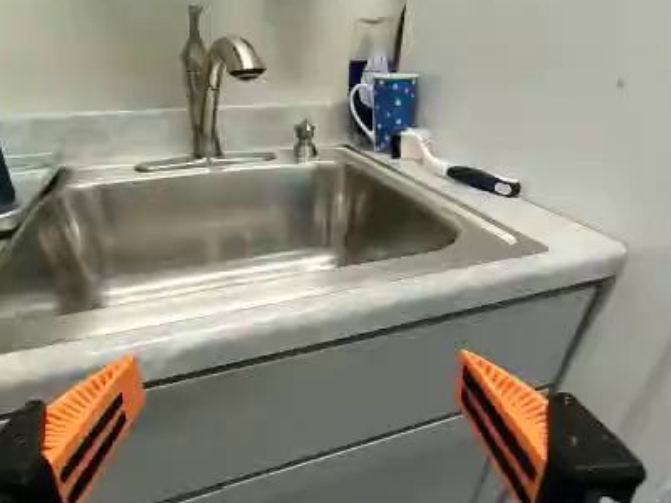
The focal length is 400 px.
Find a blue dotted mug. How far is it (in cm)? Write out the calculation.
Location: (393, 91)
Opposite edges: (350, 110), (416, 113)
Span in the image = sqrt((416 - 350)^2 + (113 - 110)^2) = 66 px
Physical span: about 13.2 cm
Depth = focal length * physical span / span in the image = 400 * 13.2 / 66 = 80.0 cm
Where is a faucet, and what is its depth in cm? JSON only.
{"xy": [230, 56], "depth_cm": 52.9}
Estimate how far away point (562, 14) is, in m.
0.483
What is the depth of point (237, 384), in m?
0.356
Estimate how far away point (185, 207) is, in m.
0.734
